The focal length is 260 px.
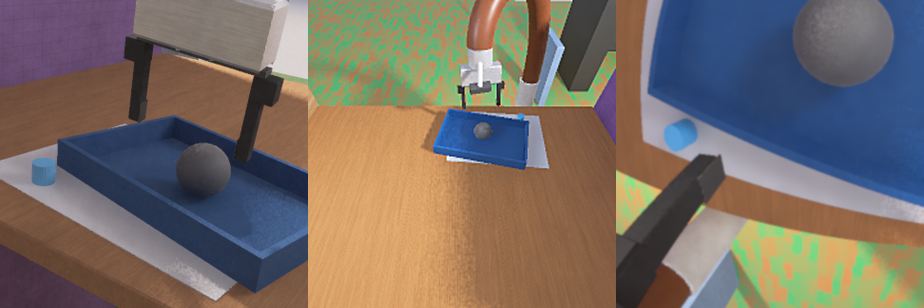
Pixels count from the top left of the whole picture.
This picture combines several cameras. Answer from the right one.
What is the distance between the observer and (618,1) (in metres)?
0.26

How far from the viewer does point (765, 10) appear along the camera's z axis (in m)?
0.19

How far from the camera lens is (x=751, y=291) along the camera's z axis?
1.78 meters

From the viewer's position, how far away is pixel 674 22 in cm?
20.8

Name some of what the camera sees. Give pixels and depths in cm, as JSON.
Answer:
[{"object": "cap", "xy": [680, 135], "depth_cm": 24.6}, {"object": "ball", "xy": [843, 36], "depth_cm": 11.8}]

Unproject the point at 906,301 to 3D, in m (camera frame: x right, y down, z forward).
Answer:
(0.777, 0.998, 1.318)

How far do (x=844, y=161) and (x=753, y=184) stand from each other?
0.11 m

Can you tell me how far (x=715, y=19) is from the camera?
210 millimetres

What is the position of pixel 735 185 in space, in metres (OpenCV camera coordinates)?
(-0.037, 0.034, 0.276)

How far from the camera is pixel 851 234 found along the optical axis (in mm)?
246

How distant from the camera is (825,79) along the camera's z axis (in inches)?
5.69

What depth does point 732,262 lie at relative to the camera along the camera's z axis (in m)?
1.67
